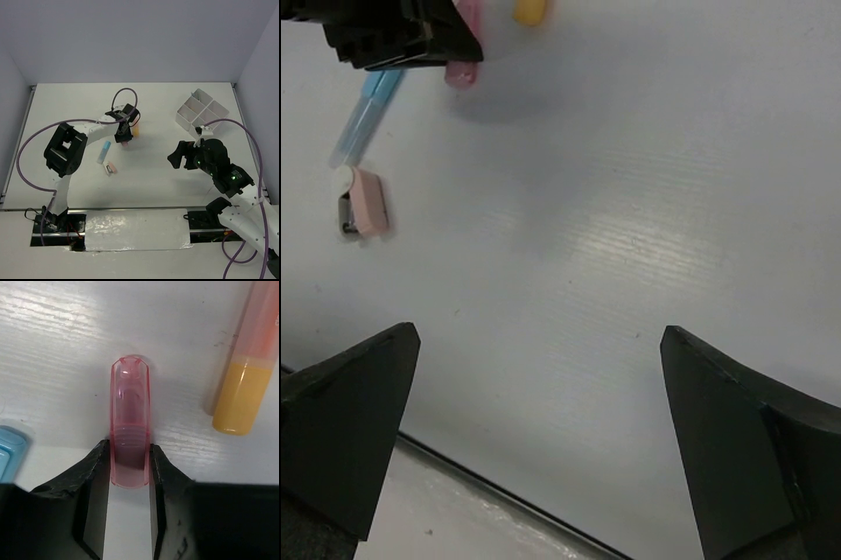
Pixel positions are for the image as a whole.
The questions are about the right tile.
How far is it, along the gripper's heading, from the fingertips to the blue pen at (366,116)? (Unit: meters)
It's 0.291 m.
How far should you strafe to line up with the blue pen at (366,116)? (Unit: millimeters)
166 mm to the left or so.
